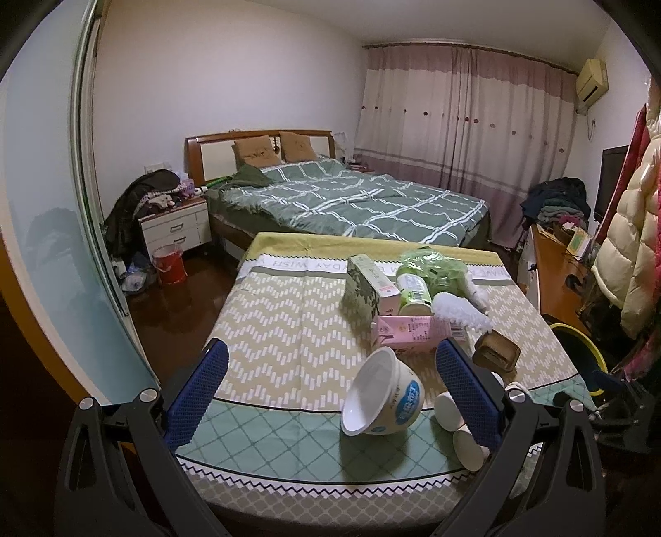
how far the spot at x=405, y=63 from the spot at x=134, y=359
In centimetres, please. 410
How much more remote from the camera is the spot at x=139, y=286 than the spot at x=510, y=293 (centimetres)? 107
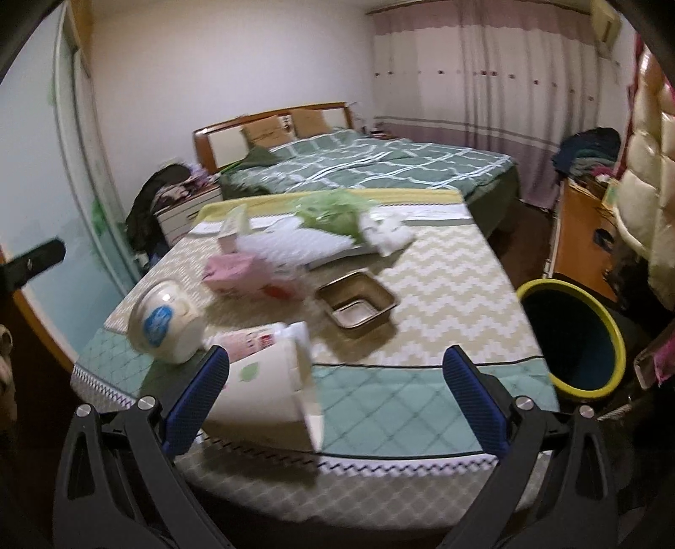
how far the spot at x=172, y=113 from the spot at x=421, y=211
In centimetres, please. 247
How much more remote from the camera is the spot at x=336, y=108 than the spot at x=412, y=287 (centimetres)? 243
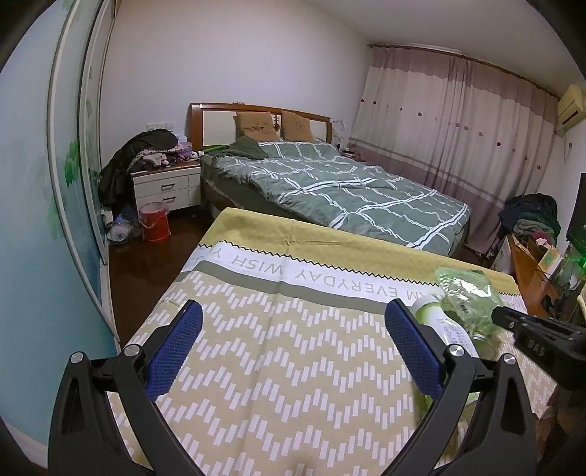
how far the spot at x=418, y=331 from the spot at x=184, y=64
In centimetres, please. 240
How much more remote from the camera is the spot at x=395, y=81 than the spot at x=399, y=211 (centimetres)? 131
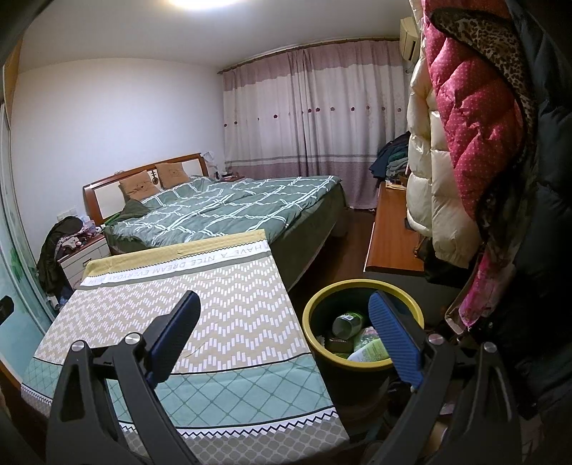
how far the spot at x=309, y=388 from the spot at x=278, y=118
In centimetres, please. 346
